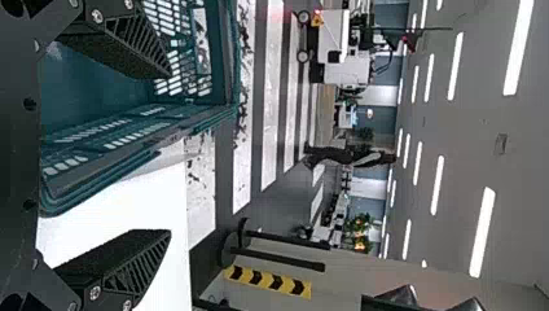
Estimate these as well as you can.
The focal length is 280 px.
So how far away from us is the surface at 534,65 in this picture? About 2.87 m
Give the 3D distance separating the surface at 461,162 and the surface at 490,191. About 1.22 m
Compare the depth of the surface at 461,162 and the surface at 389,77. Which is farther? The surface at 389,77
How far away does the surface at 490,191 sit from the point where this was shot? About 3.46 m
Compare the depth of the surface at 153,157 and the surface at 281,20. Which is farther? The surface at 281,20
